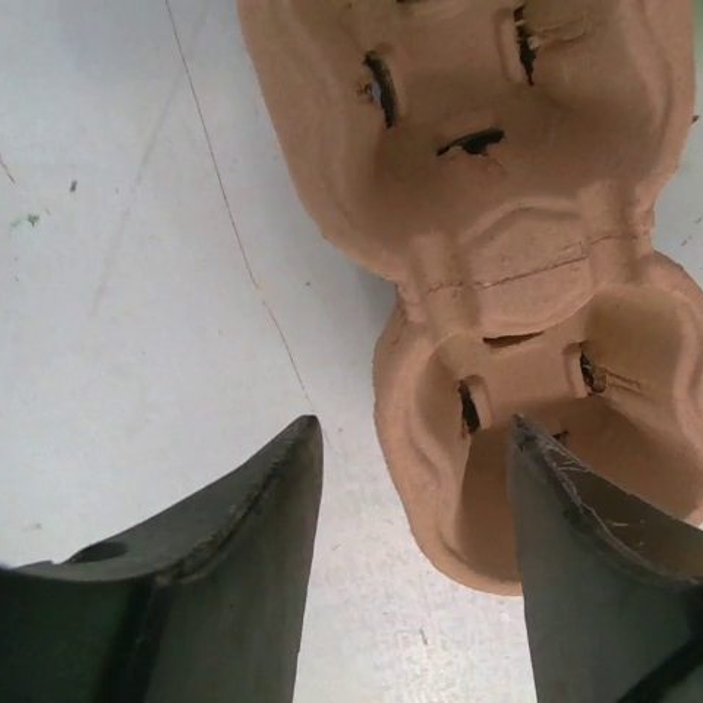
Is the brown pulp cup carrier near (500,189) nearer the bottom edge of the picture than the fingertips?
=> no
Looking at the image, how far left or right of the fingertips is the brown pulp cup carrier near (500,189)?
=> right by 2.3 cm
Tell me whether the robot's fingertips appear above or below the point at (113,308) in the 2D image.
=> below
